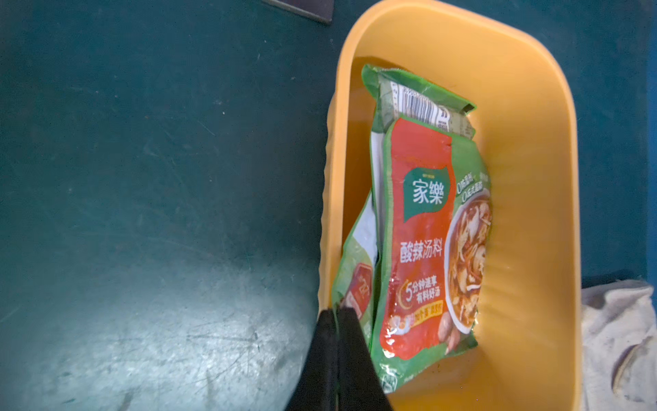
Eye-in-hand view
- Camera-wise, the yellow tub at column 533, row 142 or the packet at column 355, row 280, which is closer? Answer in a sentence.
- The nearer to the camera, of the yellow tub at column 533, row 142 and the packet at column 355, row 280, is the packet.
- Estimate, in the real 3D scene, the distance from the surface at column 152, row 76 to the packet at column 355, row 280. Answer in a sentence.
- From the surface at column 152, row 76 to the packet at column 355, row 280 it is 0.161 metres.
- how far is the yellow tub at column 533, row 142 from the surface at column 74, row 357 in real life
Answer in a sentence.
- The estimated distance from the yellow tub at column 533, row 142 to the surface at column 74, row 357 is 0.312 metres.
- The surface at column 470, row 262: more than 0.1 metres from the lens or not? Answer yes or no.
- yes
